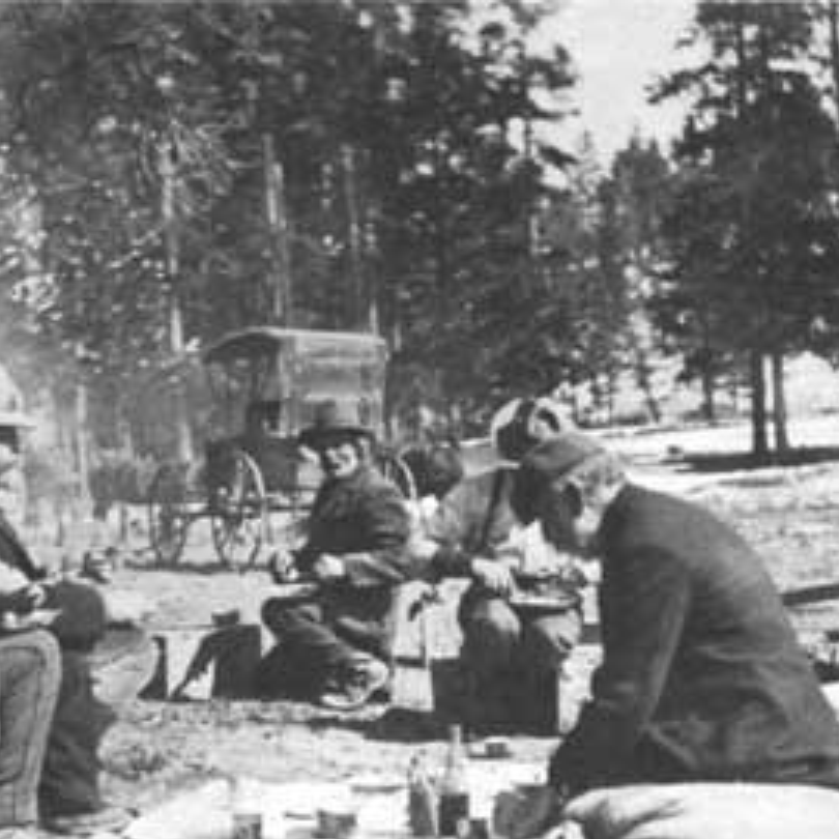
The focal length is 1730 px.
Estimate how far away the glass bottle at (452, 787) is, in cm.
528.9
